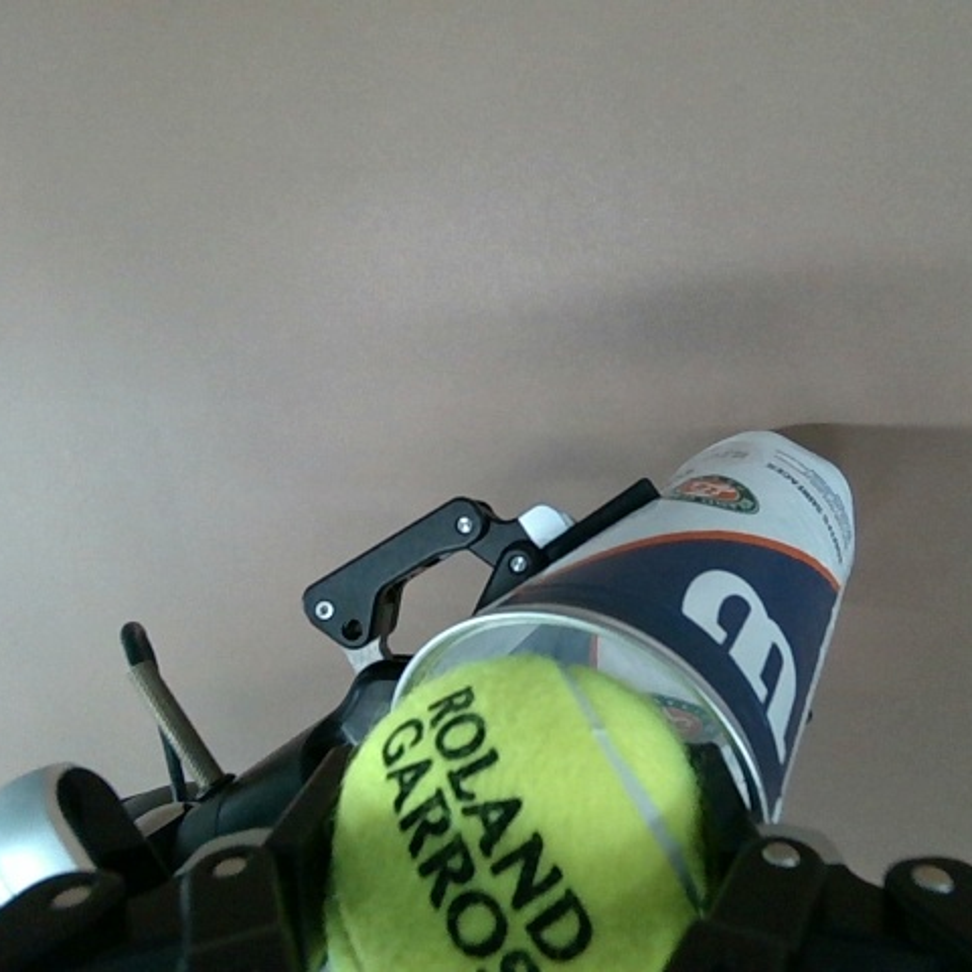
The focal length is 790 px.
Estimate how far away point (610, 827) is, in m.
0.110
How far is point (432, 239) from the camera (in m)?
0.376
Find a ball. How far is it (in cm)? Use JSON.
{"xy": [513, 831], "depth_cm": 10.8}
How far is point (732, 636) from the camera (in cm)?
14.0
